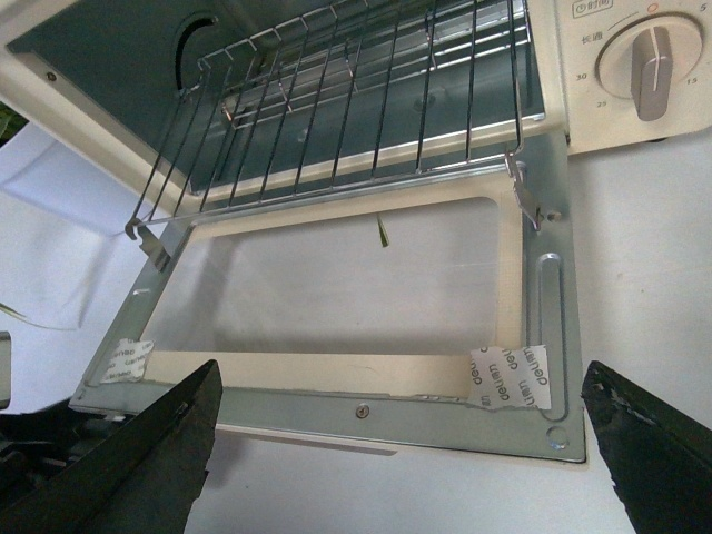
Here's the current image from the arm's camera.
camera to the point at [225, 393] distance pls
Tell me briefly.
Around 24.3 cm.
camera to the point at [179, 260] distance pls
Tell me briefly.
Around 31.7 cm.
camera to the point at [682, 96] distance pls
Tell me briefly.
Around 18.8 cm.
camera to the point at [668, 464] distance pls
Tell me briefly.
Around 7.6 cm.
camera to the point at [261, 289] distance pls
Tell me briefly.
Around 32.1 cm.
